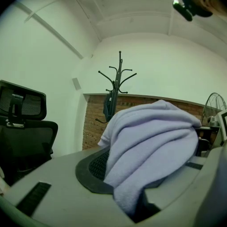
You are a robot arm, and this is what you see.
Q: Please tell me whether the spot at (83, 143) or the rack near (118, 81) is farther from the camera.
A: the spot at (83, 143)
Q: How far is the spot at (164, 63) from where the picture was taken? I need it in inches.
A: 27.0 in
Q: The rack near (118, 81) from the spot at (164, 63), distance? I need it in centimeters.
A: 83.4 cm
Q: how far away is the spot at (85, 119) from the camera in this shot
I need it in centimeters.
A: 124.4 cm
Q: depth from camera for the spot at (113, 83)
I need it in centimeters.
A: 51.5 cm
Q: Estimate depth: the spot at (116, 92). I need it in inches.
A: 23.6 in
